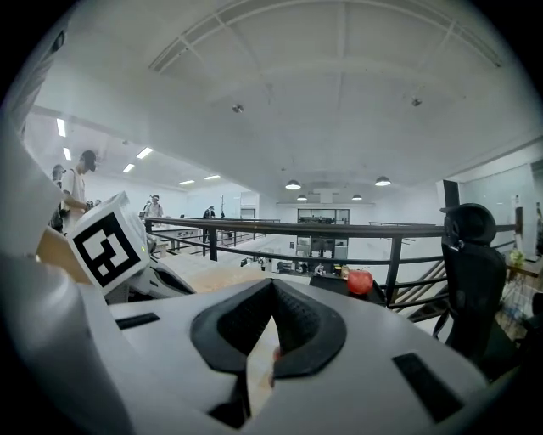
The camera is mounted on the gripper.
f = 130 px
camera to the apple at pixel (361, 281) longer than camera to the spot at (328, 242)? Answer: nope
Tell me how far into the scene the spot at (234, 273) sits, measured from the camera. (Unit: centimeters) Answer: Depth: 62.6 cm.
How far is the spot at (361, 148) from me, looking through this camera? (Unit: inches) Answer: It's roughly 130.8 in from the lens.
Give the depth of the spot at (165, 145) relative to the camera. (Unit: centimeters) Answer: Maybe 175.5 cm.
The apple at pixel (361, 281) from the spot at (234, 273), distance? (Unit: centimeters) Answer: approx 57.1 cm
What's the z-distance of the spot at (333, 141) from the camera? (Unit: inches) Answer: 129.3 in or so.
